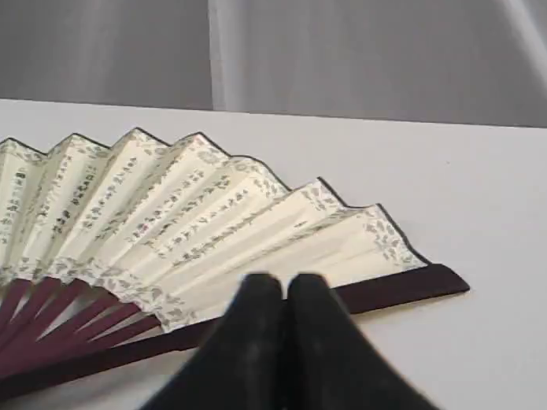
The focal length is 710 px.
Operator: What depth does the camera see the fan at (70, 223) at?
Options: 48.6 cm | 32.8 cm
Robot: 48.6 cm
Operator: Of the spot at pixel (33, 386) and the spot at pixel (145, 31), which lies nearer to the camera?
Options: the spot at pixel (145, 31) | the spot at pixel (33, 386)
Robot: the spot at pixel (33, 386)
Operator: Could you estimate how far the spot at pixel (42, 243) is from the camera?
Options: 11.4 cm | 23.0 cm | 46.3 cm
Robot: 46.3 cm
